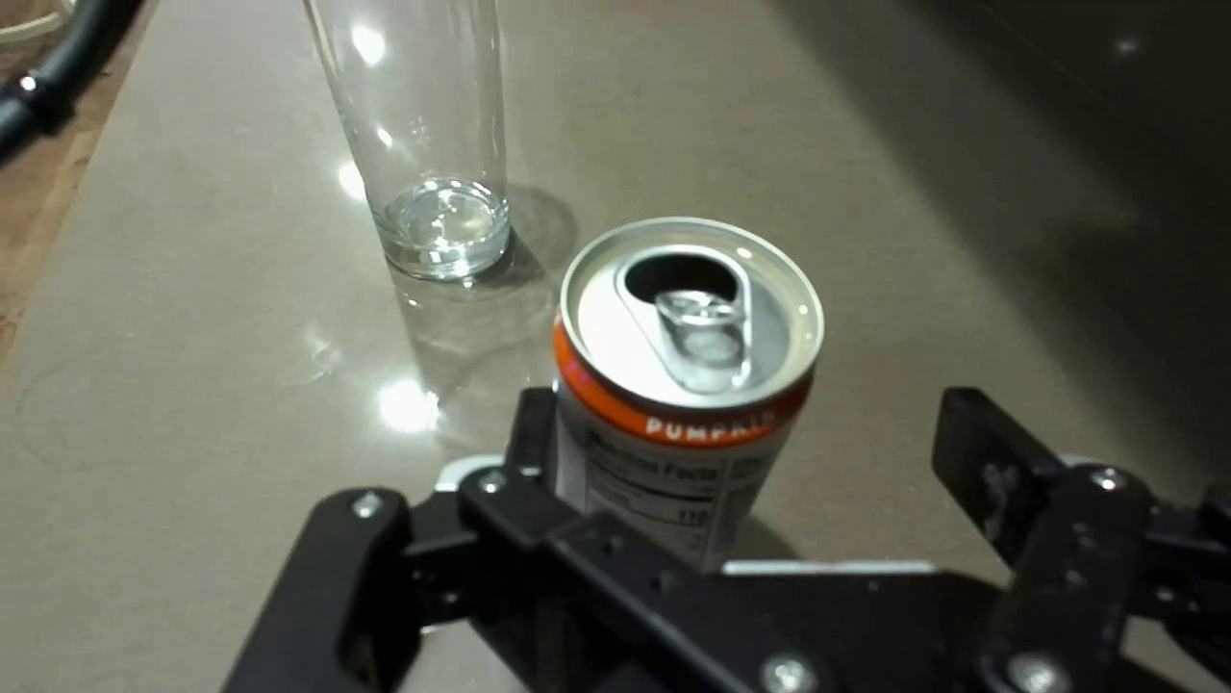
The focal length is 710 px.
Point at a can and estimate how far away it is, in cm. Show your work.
Pixel: (694, 367)
Edges: (556, 319), (788, 431)
Size in pixels = √((788 − 556)² + (431 − 319)²) = 258 px
Real size ≈ 5.6 cm
Distance = focal length × real size / size in pixels = 710 × 5.6 / 258 = 15.4 cm
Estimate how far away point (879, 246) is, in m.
0.364
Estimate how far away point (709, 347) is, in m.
0.149
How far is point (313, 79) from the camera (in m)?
0.448
